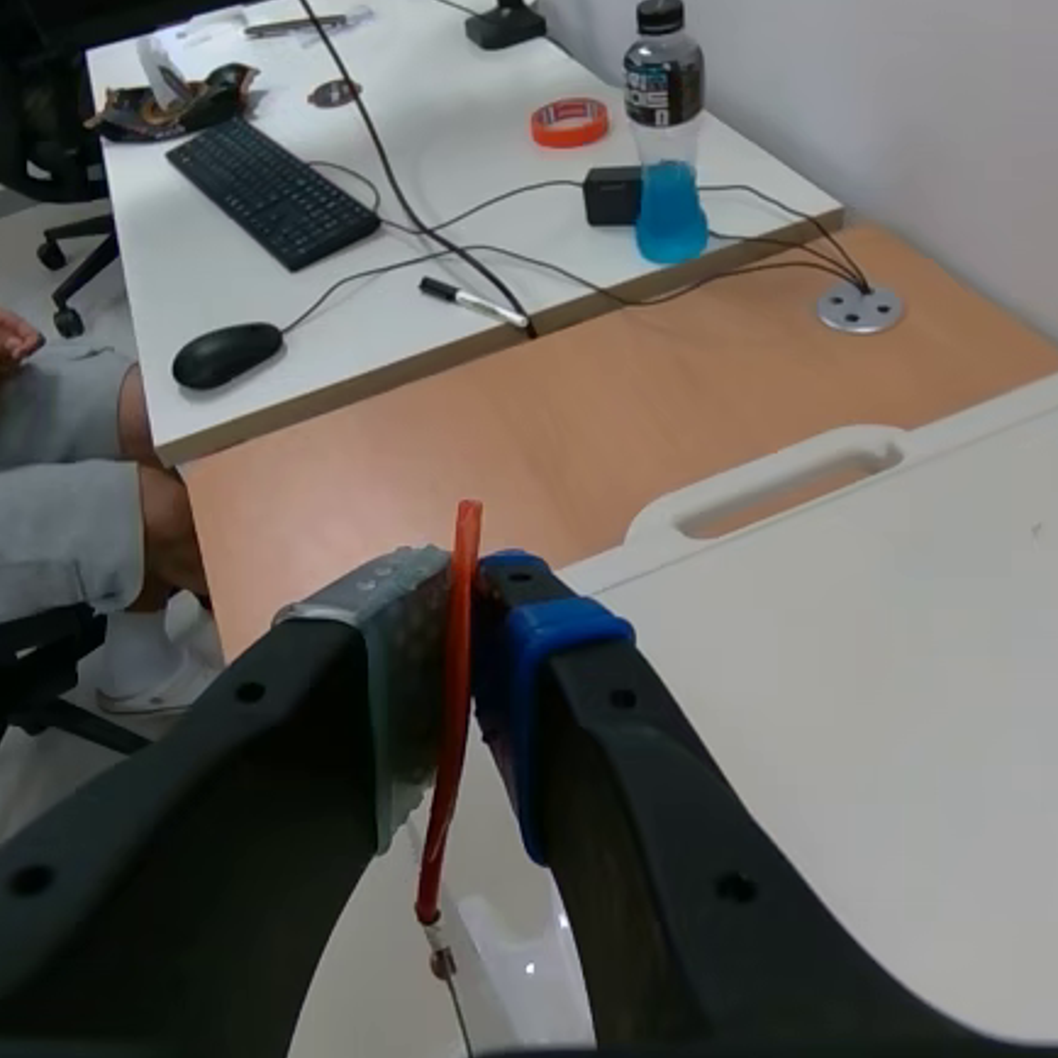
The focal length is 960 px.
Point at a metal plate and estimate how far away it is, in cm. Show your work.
Position in the image: (854, 313)
Endpoints: (820, 302), (899, 317)
Size in the image = √((899 − 820)² + (317 − 302)²) = 80 px
Real size ≈ 6.9 cm
Depth = focal length × real size / size in the image = 960 × 6.9 / 80 = 82.8 cm
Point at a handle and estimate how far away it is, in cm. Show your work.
Position in the image: (861, 447)
Endpoints: (626, 542), (902, 431)
Size in the image = √((902 − 626)² + (542 − 431)²) = 297 px
Real size ≈ 13.4 cm
Depth = focal length × real size / size in the image = 960 × 13.4 / 297 = 43.3 cm
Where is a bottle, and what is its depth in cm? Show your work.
Position in the image: (666, 64)
Endpoints: (634, 130), (697, 128)
Size in the image = √((697 − 634)² + (130 − 128)²) = 63 px
Real size ≈ 5.5 cm
Depth = focal length × real size / size in the image = 960 × 5.5 / 63 = 83.8 cm
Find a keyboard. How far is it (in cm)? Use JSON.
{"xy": [303, 218], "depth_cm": 102.4}
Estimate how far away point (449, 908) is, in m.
0.305
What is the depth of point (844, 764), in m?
0.320
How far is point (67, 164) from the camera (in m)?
2.121
